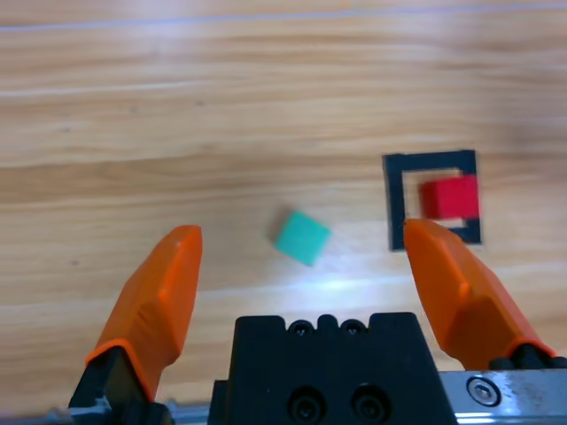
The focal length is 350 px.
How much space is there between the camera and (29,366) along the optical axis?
349 millimetres

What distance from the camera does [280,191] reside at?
0.364 m

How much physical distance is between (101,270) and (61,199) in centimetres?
8.3

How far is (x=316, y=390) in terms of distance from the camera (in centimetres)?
6.5

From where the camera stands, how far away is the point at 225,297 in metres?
0.360

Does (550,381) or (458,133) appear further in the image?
(458,133)

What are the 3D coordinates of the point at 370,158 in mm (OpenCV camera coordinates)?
(93, -60, 369)

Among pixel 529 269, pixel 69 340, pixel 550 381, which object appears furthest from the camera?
pixel 529 269

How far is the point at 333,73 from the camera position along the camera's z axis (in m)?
0.369

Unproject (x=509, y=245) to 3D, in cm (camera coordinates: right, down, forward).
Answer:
(24.6, 3.3, 37.4)

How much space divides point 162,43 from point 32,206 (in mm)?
215

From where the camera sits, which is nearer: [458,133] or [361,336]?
[361,336]

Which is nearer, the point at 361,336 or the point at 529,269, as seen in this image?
the point at 361,336

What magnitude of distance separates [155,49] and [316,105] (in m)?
0.179

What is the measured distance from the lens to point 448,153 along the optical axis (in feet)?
1.223

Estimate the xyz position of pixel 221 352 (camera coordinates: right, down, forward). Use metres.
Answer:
(-0.063, 0.142, 0.358)

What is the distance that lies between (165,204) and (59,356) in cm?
18.8

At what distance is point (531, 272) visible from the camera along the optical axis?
1.227 ft

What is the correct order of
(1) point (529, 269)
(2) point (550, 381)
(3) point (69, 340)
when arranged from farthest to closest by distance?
(1) point (529, 269), (3) point (69, 340), (2) point (550, 381)

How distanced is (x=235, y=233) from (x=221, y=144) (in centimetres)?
9.3

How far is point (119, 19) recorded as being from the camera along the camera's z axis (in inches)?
14.20

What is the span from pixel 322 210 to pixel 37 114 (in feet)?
1.016

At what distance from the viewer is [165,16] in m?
0.363
